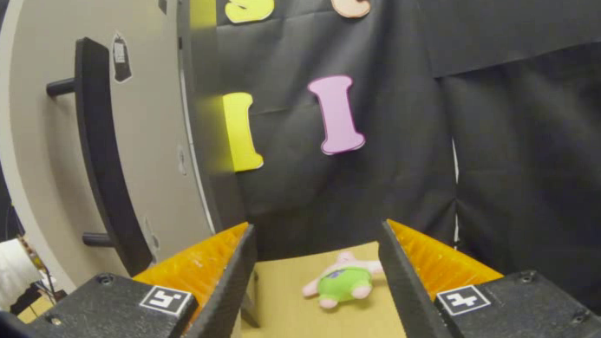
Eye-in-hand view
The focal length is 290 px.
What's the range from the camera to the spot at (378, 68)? 0.880 m
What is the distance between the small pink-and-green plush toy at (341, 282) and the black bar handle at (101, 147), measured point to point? 0.624 m
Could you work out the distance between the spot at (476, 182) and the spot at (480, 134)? 0.192 m
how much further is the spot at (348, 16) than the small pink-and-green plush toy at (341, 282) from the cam 0.235 m
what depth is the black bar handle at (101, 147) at 0.109 m
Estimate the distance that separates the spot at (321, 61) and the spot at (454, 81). 0.474 m
